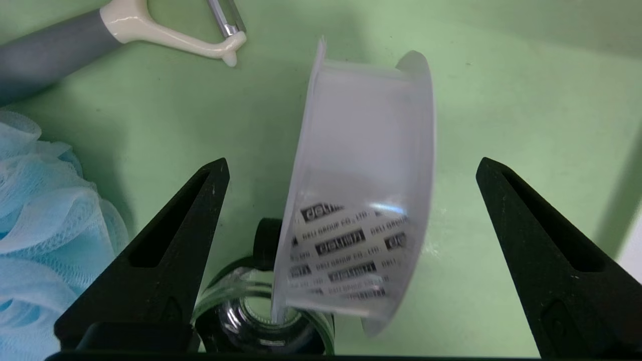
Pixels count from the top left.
the peeler seen at (150, 30) distance from viewpoint	17 centimetres
true distance the tape roll seen at (360, 175) to the peeler seen at (150, 30)	15 centimetres
spatial distance the point at (576, 309) to the point at (237, 235)	17 centimetres
extra camera distance the point at (164, 102) compared to the tape roll seen at (360, 175)	10 centimetres
